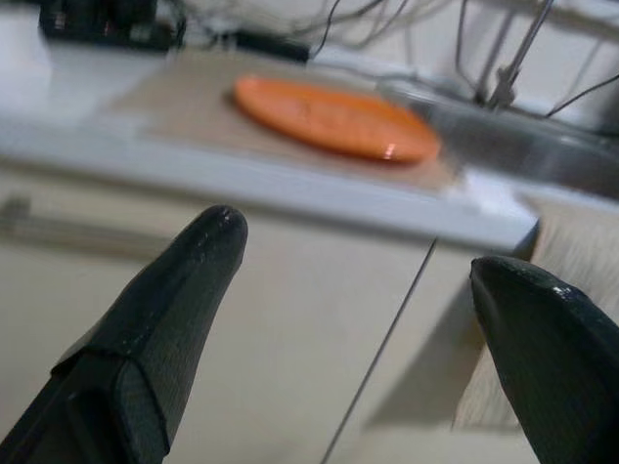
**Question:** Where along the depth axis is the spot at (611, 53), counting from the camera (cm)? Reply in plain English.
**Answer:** The camera sees the spot at (611, 53) at a depth of 82 centimeters.

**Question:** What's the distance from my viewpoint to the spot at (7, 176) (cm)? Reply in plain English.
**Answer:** The depth of the spot at (7, 176) is 31 centimeters.

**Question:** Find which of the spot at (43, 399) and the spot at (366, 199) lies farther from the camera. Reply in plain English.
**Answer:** Given the spot at (43, 399) and the spot at (366, 199), the farther one from the lens is the spot at (366, 199).

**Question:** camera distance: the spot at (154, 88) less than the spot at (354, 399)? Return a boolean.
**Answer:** True

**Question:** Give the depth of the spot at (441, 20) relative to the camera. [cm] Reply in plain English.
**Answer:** Measured from the camera, the spot at (441, 20) is 77 centimeters away.

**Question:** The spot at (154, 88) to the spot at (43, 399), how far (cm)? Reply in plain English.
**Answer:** Straight-line distance, the spot at (154, 88) to the spot at (43, 399): 42 centimeters.

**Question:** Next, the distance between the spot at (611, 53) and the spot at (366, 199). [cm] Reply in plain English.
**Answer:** Measured in 3D, the distance from the spot at (611, 53) to the spot at (366, 199) is 84 centimeters.

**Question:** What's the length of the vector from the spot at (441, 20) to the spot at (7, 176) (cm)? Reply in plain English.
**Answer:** The Euclidean distance from the spot at (441, 20) to the spot at (7, 176) measures 77 centimeters.

